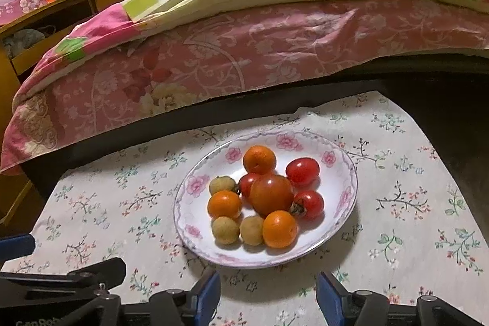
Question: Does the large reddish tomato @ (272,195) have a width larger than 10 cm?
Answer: No

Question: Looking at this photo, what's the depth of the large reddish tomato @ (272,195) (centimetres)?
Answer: I'd say 26.4 cm.

